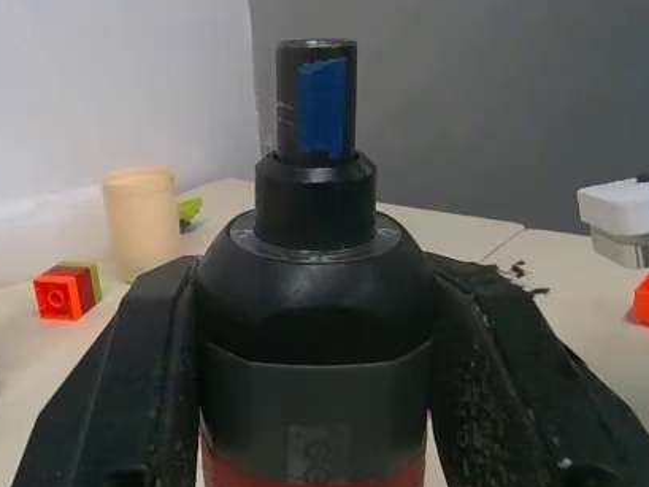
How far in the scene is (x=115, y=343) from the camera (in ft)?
0.233

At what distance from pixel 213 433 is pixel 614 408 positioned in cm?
5.1

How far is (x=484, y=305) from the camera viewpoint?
0.078 meters

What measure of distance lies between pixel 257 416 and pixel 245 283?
1.8 centimetres

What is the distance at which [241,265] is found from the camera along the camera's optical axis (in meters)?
0.080

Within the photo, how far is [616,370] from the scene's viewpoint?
1.172 feet

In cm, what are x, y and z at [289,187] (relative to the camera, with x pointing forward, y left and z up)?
(7.8, 0.5, 0.7)

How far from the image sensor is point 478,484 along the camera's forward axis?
7.7cm

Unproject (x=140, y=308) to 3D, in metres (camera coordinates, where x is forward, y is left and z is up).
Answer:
(0.077, 0.023, -0.008)

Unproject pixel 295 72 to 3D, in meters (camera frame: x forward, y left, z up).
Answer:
(0.074, 0.003, 0.020)

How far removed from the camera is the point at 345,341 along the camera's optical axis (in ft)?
0.254

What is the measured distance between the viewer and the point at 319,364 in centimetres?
7.8

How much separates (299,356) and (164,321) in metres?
0.017

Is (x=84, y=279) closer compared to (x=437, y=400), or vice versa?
(x=437, y=400)

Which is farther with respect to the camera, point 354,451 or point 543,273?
point 543,273

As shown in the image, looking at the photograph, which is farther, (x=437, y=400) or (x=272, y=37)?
(x=272, y=37)

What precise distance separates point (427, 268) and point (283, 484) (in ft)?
0.115

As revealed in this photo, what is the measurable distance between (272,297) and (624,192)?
211mm

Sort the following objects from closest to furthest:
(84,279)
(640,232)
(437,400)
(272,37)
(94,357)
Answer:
(94,357) → (437,400) → (640,232) → (84,279) → (272,37)

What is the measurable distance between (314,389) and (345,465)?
0.012m

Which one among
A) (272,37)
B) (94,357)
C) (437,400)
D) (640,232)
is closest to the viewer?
(94,357)

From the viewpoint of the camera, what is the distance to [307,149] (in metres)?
0.077

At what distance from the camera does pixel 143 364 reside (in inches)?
2.68
